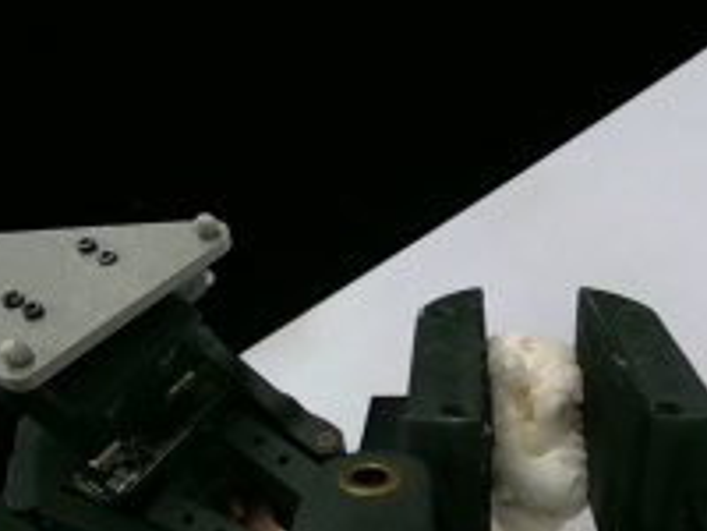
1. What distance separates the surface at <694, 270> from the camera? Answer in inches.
12.8 in
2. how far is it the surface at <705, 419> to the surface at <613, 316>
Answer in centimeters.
2.5 cm
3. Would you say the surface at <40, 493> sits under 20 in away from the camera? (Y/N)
Y
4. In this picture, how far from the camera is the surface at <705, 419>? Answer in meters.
0.069 m
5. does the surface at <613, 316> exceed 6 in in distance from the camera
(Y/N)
N
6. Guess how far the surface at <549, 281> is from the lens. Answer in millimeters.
388 mm
